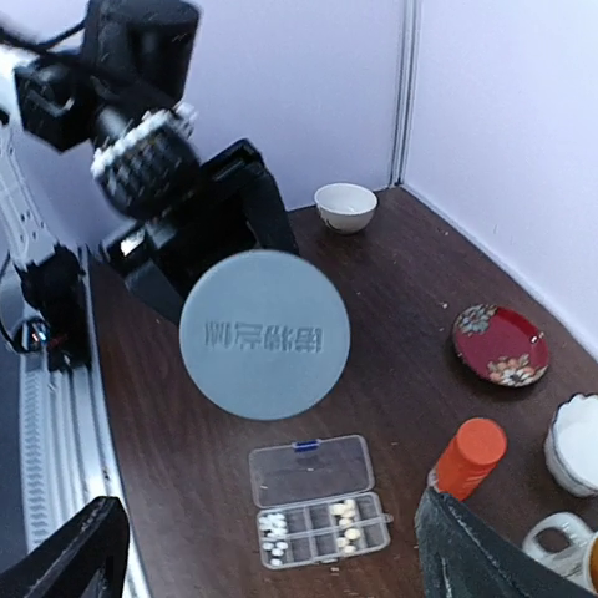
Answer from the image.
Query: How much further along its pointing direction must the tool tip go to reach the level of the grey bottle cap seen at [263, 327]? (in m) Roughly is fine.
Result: roughly 0.05m
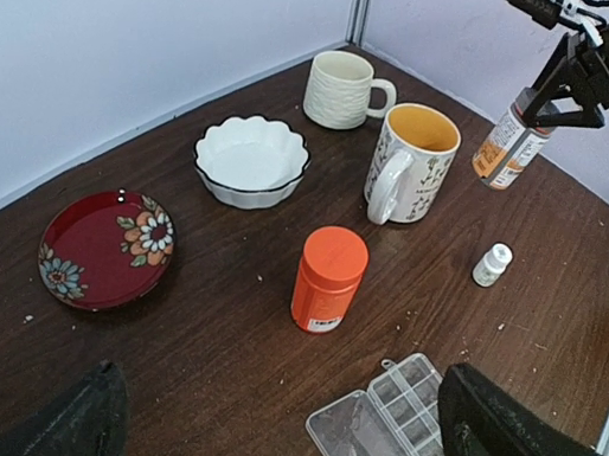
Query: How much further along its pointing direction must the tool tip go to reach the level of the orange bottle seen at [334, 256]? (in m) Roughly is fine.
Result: roughly 0.19m
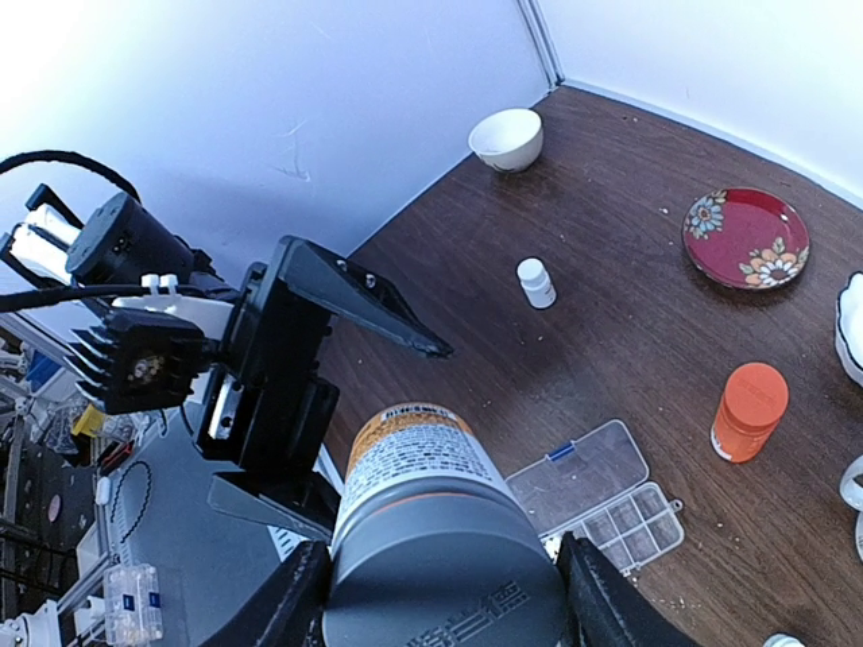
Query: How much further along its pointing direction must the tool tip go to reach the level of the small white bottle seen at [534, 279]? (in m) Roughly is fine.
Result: roughly 0.41m
